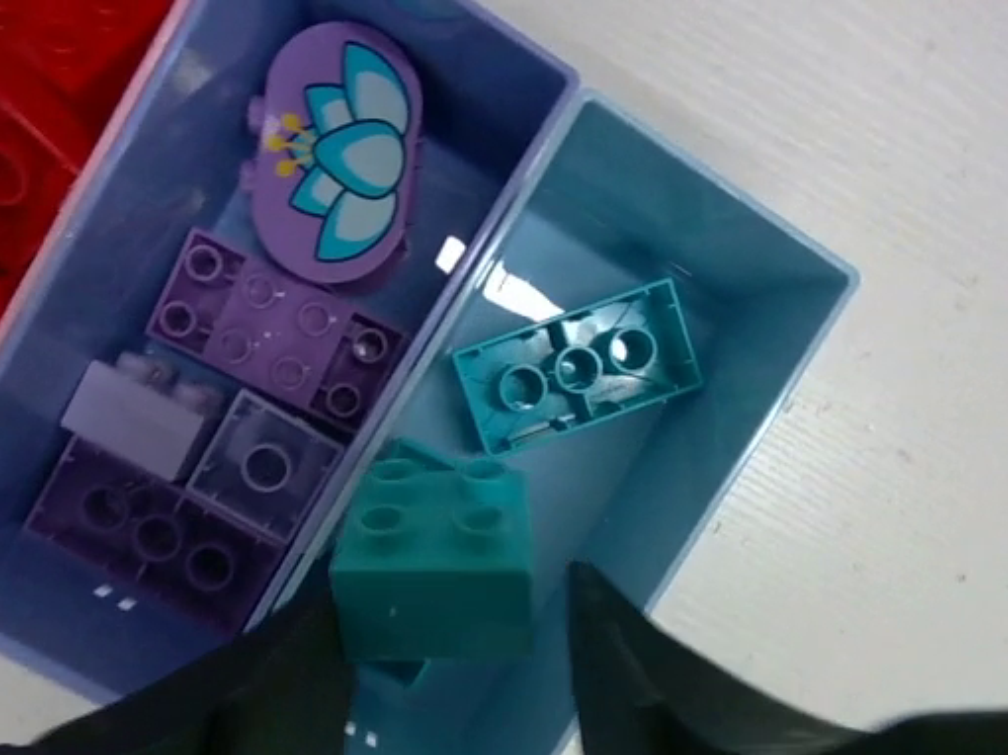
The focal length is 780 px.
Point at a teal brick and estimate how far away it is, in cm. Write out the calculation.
Pixel: (435, 548)
Edges: (335, 555), (532, 555)
Size in the image = 532 - 335 = 197 px
Physical size: about 3.3 cm
Depth = focal length * physical size / size in the image = 780 * 3.3 / 197 = 13.1 cm
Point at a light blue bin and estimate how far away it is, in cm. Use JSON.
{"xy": [611, 212], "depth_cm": 21.1}
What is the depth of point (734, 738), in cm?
6.8
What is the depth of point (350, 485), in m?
0.17
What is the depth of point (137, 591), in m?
0.21
